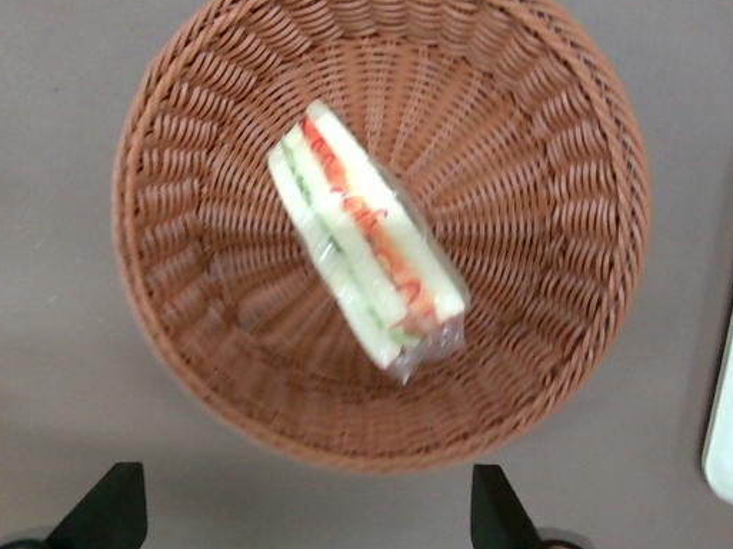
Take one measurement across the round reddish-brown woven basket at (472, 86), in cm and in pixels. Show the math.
Real size ≈ 28.4 cm
Opposite edges: (115, 208), (646, 208)
Size in the image = 646 - 115 = 531 px
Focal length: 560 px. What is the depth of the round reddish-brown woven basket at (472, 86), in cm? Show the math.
Distance = focal length * real size / size in the image = 560 * 28.4 / 531 = 30.0 cm
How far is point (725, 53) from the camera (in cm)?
31.4
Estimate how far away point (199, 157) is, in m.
0.333
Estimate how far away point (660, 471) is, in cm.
39.3
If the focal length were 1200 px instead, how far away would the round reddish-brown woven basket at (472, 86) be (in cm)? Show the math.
Distance = focal length * real size / size in the image = 1200 * 28.4 / 531 = 64.2 cm
